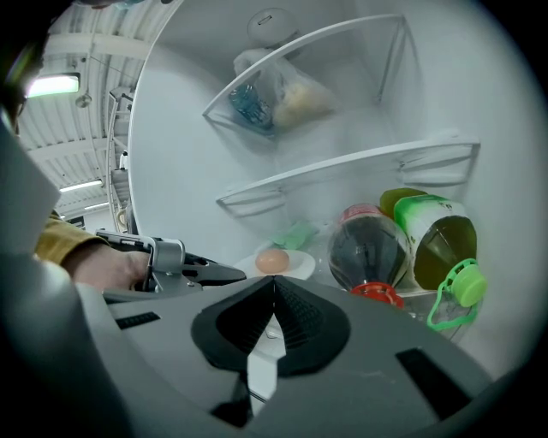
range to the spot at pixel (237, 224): 11.5 in
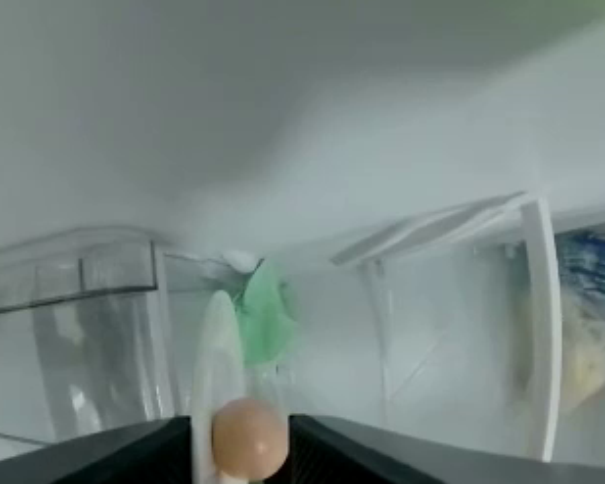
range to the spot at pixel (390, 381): 15.2 in
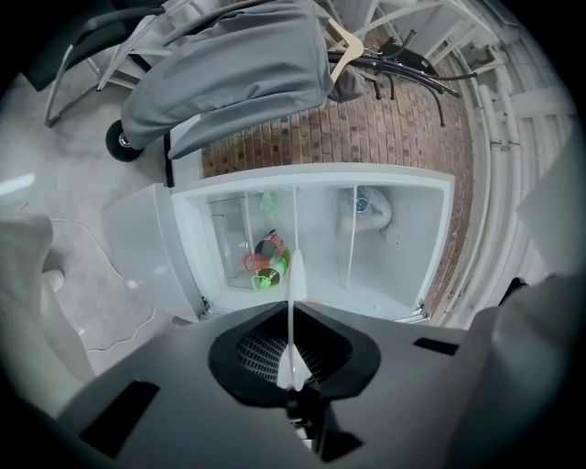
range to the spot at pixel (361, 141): 27.3 in
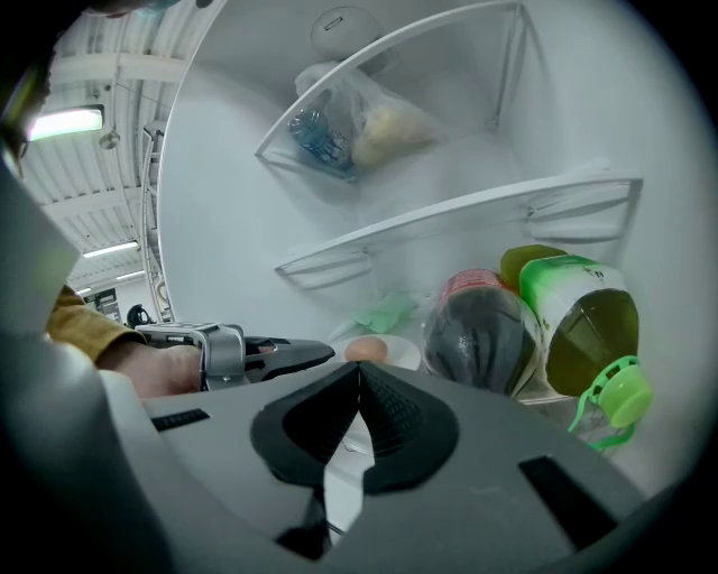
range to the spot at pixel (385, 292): 18.8 in
